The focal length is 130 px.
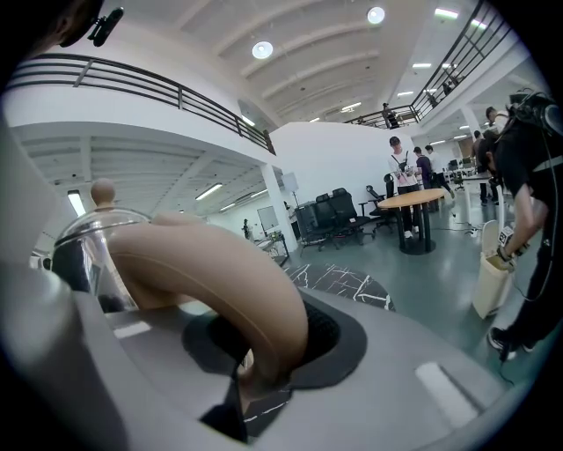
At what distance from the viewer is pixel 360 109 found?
17.773 feet

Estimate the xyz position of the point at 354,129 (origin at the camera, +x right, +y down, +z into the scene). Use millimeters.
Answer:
(2091, -2564, 2985)

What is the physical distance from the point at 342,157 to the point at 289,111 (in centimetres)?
504.7

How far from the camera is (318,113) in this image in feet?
20.105

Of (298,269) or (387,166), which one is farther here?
(387,166)

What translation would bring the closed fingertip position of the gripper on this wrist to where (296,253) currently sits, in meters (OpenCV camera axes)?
(0.428, 0.694, 2.983)

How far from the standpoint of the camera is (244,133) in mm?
3153

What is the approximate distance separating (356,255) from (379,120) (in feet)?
18.187

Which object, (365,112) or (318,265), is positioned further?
(365,112)

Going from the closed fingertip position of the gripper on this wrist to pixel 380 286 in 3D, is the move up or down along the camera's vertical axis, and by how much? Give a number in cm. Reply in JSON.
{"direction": "down", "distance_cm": 18.6}

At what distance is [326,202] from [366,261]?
1.639 m

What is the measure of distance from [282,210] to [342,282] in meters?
2.818

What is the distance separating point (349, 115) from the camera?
19.188 feet

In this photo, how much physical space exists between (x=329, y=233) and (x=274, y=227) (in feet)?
9.757

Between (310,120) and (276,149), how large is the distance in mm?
4734

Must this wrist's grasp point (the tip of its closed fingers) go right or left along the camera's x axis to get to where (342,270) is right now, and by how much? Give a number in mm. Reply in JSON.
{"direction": "right", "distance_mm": 321}

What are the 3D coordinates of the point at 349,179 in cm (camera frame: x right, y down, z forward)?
(190.2, -114.8, 325.2)

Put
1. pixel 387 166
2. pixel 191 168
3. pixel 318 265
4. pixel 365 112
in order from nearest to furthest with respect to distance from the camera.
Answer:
pixel 318 265 < pixel 191 168 < pixel 387 166 < pixel 365 112

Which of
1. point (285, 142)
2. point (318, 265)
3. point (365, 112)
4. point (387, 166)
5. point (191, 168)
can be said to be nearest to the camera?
point (318, 265)

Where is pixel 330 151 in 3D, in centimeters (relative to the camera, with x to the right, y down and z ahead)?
(143.3, -195.7, 334.0)

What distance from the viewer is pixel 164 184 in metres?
2.550

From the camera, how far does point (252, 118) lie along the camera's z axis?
17.988 feet

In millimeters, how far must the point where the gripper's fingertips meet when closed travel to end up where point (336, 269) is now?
636

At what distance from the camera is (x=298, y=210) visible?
10.621ft

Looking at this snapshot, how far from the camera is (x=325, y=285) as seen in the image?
1.768 ft

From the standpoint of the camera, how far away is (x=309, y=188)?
3782mm

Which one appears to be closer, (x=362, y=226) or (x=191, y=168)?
(x=191, y=168)
